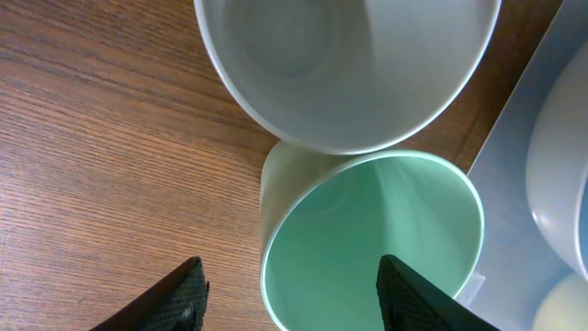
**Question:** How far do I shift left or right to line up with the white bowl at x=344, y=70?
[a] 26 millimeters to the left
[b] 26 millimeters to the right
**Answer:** b

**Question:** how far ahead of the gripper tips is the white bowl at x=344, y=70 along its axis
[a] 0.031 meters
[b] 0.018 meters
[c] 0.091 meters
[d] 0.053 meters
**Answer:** c

